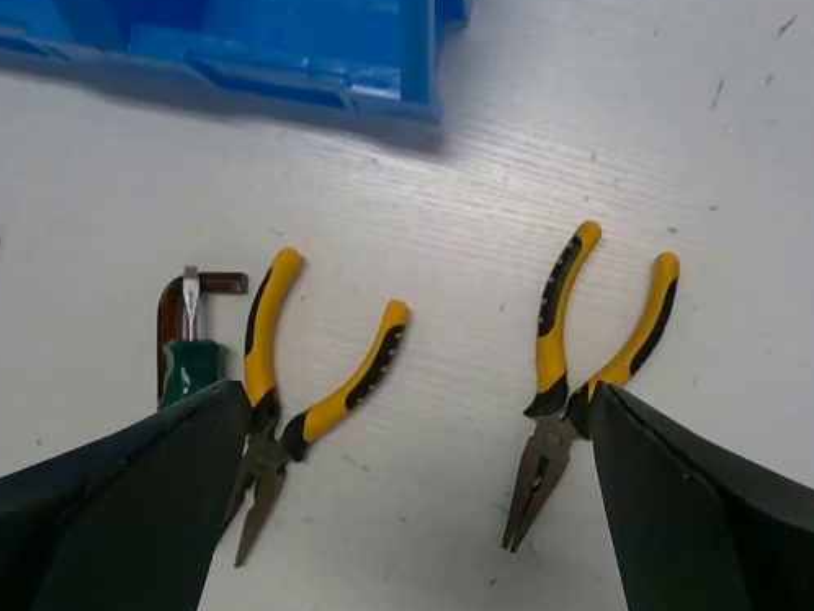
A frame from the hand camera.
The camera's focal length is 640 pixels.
Operator: Would nudging the yellow-handled steel pliers located at column 559, row 414 rightward in the camera's view give it more room from the stubby green-handled screwdriver located at column 192, row 356?
A: no
B: yes
Robot: B
Operator: If a scanner moves across this frame right to left, which of the yellow-handled steel pliers located at column 559, row 414 or the stubby green-handled screwdriver located at column 192, row 356 gets scanned earlier?
A: the yellow-handled steel pliers
B: the stubby green-handled screwdriver
Robot: A
